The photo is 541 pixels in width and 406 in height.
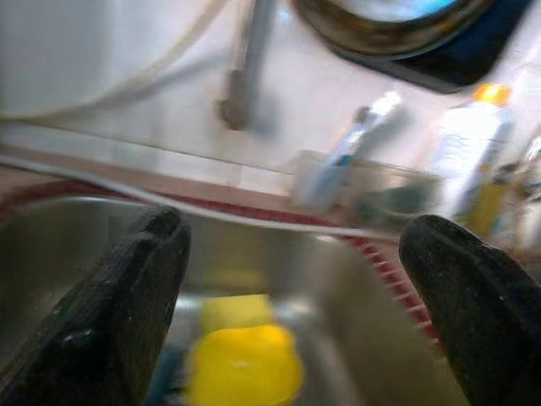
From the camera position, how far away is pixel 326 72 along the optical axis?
1.531ft

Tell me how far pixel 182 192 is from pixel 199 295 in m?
0.143

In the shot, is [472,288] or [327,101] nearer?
[472,288]

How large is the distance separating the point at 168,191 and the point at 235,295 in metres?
0.171

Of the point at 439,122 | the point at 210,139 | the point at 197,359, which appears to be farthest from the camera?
the point at 439,122

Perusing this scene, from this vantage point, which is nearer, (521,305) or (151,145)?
(521,305)

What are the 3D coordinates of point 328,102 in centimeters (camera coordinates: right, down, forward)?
(8.0, -14.0, 48.3)

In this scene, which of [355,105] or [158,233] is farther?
[355,105]

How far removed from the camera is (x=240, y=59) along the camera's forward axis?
41.9 cm

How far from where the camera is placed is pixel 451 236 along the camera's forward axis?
85 mm

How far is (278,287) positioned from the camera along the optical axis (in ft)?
1.585

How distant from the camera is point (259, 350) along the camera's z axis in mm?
369

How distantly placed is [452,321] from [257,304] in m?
0.409

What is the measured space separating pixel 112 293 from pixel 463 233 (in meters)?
0.081

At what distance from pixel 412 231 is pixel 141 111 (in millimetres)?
428

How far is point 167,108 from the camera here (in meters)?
0.452

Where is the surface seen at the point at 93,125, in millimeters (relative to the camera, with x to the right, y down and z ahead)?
(-235, -99, 445)

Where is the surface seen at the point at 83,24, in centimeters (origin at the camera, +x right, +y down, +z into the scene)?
(-22.4, -20.8, 40.1)

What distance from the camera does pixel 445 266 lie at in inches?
3.24

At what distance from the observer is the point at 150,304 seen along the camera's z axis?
7.3 cm

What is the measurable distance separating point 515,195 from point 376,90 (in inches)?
11.53

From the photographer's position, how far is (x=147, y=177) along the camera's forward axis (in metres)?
0.462

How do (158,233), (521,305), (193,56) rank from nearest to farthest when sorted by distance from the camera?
1. (521,305)
2. (158,233)
3. (193,56)
